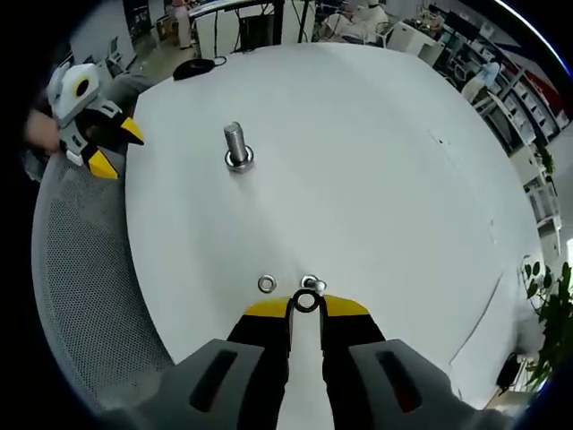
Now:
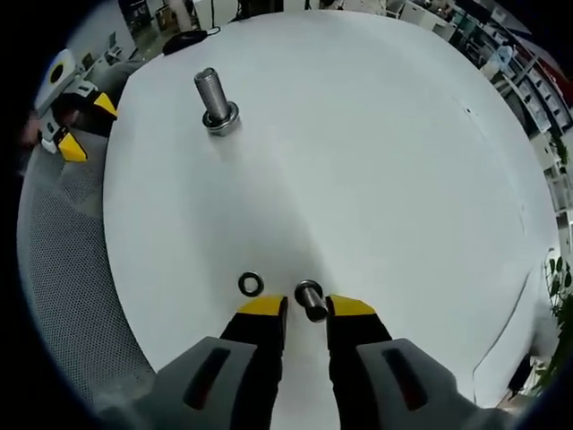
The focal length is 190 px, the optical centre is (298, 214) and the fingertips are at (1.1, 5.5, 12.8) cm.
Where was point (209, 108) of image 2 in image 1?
[231, 152]
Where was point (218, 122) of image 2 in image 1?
[237, 163]
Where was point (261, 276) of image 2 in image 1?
[275, 279]
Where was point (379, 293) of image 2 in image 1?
[372, 293]
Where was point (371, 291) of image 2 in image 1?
[364, 290]
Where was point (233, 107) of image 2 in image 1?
[249, 152]
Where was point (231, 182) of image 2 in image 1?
[250, 211]
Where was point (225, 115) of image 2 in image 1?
[243, 158]
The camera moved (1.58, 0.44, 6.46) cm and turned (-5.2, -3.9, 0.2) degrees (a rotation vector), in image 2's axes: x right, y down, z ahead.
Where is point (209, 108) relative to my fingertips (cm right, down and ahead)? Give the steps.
Same point in image 1: (231, 152)
Lens distortion: too large to triangulate
Estimated depth ≈ 13.7 cm
Right of the camera ≈ -8.1 cm
Down from the camera ≈ -9.4 cm
From the fingertips = (right, down, depth) − fingertips = (-8.1, -9.4, 13.7) − (1.1, 5.5, 12.8) = (-9.2, -14.9, 0.9) cm
Between the fingers? no
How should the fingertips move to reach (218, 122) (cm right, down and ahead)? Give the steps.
Same point in image 1: (237, 163)
Lens distortion: too large to triangulate
Estimated depth ≈ 15.1 cm
Right of the camera ≈ -7.6 cm
Down from the camera ≈ -8.6 cm
From the fingertips = (right, down, depth) − fingertips = (-7.6, -8.6, 15.1) − (1.1, 5.5, 12.8) = (-8.7, -14.1, 2.3) cm
Between the fingers? no
